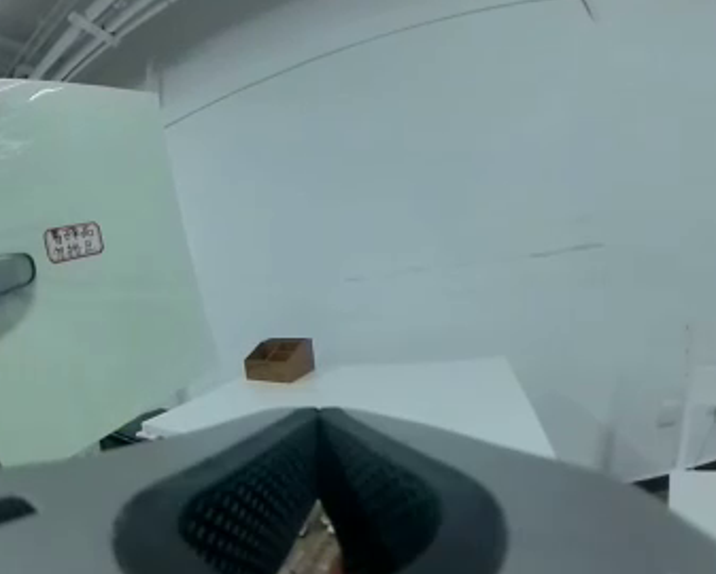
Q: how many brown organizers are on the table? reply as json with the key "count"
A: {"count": 1}
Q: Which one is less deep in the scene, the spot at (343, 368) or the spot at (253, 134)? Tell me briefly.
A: That's the spot at (343, 368).
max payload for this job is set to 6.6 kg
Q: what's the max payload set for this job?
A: 6.6 kg
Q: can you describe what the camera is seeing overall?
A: it's a view over a dark gripper toward a white table set against a plain white wall. a brown organizer with compartments sits on the table, and a pale green panel with a small label stands on the left. some pipes or beams show near the ceiling at the top left.
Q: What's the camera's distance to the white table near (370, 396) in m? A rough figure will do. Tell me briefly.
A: Estimated at 0.8 m.
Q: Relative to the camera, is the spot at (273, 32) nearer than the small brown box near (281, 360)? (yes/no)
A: No.
